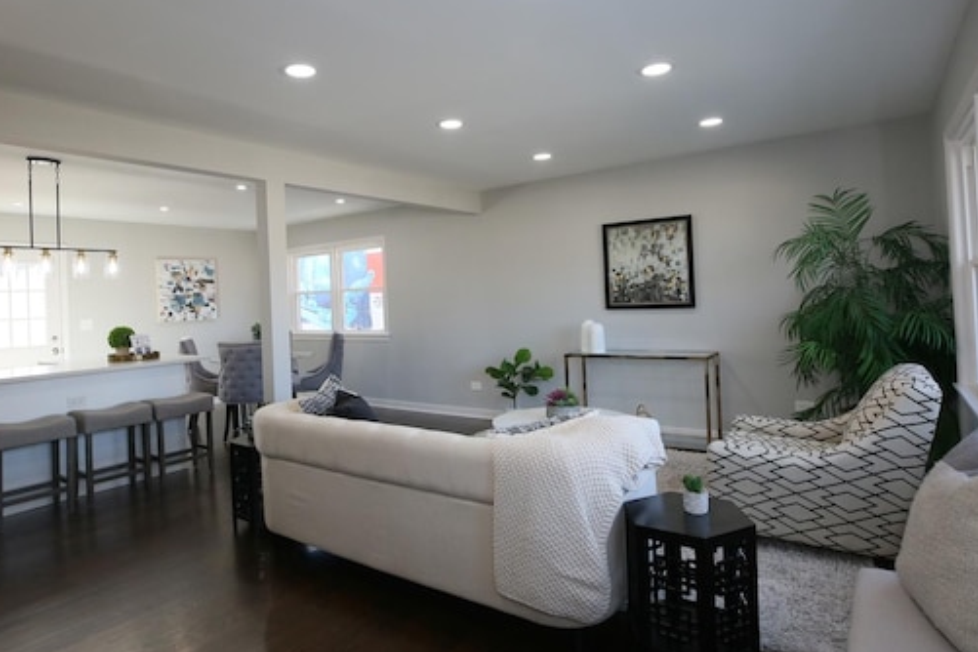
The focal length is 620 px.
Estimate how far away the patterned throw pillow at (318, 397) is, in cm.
325.6
